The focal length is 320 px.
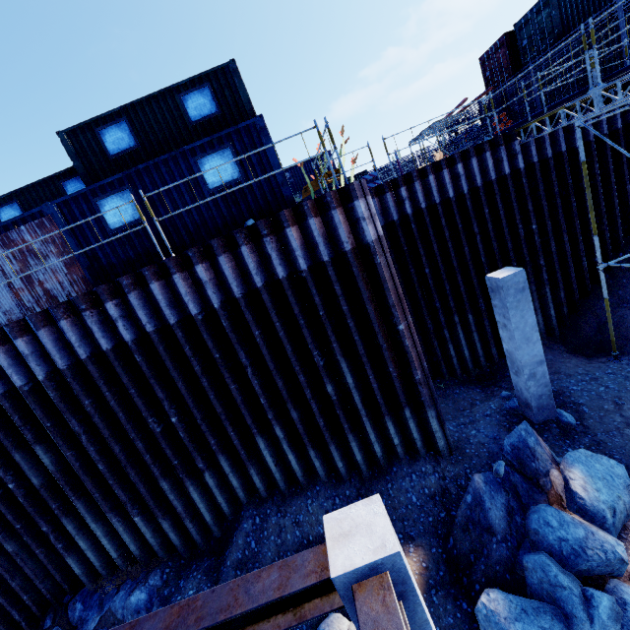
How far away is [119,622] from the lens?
7016mm

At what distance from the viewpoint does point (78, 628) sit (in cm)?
745

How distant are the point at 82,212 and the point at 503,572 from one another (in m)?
12.2

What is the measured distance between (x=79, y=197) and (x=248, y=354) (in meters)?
6.21

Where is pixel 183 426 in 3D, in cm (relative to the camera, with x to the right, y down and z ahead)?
(-301, 256, 721)

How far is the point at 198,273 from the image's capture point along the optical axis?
6.45 metres

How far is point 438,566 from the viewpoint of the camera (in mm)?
6211

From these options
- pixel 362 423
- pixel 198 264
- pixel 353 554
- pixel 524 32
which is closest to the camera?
pixel 353 554

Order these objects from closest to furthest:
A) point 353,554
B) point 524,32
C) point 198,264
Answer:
point 353,554 < point 198,264 < point 524,32

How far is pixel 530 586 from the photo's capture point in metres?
4.96

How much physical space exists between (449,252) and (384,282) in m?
5.35

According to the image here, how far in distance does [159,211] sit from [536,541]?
10.7m

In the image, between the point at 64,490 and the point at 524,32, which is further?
the point at 524,32

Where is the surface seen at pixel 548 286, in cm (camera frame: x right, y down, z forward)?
(852, -102, 1148)

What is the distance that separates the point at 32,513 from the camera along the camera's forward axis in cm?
734

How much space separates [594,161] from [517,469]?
1076 cm

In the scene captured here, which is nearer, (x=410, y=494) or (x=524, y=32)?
(x=410, y=494)

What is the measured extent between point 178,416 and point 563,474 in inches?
314

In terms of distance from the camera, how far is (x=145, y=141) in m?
10.2

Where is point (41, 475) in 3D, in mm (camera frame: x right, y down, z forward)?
(-6274, 3696, 7234)

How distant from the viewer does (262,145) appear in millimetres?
8312

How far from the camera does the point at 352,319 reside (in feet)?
22.9

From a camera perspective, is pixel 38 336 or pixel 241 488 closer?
pixel 38 336
